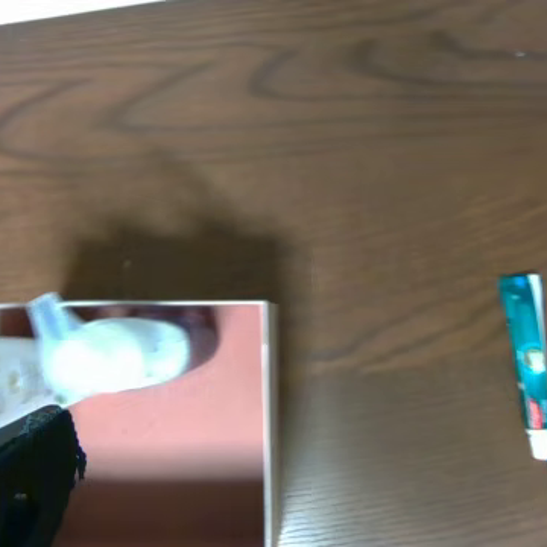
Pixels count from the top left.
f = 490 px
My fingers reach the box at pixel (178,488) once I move 107 mm left, 257 mm down and 219 mm forward.
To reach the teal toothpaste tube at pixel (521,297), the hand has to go right.
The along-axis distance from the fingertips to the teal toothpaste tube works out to 287 mm.
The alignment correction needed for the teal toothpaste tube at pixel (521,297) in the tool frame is 174 mm right and 115 mm down.
